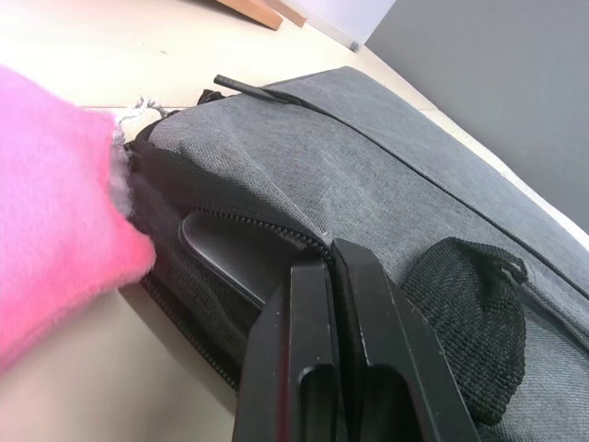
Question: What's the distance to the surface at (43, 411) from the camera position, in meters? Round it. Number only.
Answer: 0.08

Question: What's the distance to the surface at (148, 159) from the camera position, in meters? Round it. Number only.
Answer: 0.12

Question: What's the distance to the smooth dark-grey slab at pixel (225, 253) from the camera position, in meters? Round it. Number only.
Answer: 0.10

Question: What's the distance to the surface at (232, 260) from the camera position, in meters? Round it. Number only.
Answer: 0.10

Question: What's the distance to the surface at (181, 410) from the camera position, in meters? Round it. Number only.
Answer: 0.10

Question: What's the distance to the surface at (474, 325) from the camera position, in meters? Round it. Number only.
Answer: 0.09

